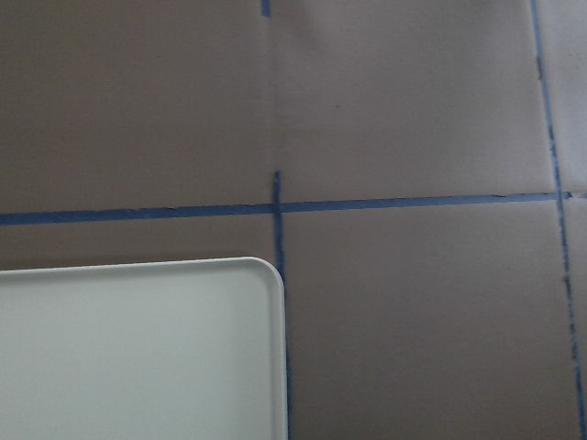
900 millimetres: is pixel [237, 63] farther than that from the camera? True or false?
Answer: False
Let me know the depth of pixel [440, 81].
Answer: 528 millimetres
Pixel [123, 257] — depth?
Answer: 380 millimetres
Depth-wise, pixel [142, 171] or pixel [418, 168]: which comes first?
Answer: Pixel [142, 171]
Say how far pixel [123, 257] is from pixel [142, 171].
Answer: 80 millimetres
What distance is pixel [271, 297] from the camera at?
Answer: 420 millimetres
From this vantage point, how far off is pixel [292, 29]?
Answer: 463 millimetres
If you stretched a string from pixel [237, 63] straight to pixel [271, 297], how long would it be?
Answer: 240 millimetres
